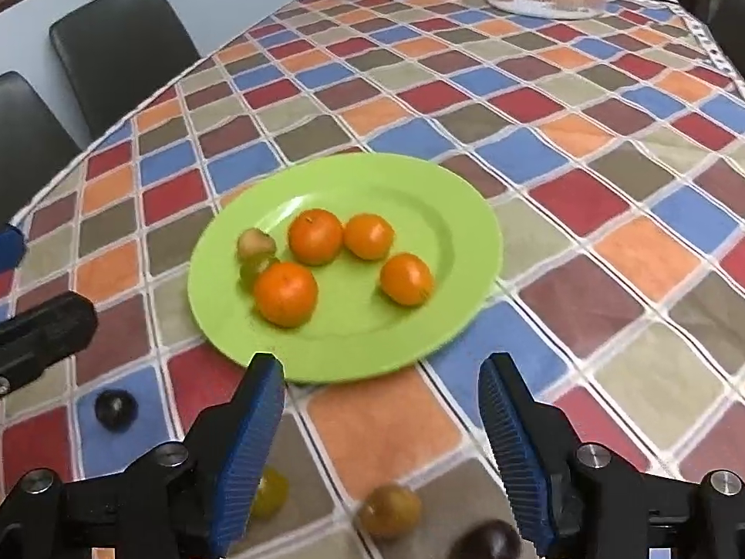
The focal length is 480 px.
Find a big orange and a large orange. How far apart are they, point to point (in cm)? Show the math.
Big orange: at (406, 276), depth ≈ 28.3 cm
Large orange: at (316, 235), depth ≈ 31.6 cm
Difference in the image plane ≈ 6.3 cm
Depth difference = 31.6 − 28.3 = 3.3 cm
Total distance = √(difference in the image plane² + depth difference²) = √(6.3² + 3.3²) = 7.1 cm
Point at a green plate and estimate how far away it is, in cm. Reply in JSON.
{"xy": [359, 336], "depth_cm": 27.6}
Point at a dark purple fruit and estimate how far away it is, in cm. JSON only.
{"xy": [491, 545], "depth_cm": 17.1}
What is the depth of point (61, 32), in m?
0.835
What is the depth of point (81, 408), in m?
0.260
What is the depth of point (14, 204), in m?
0.698
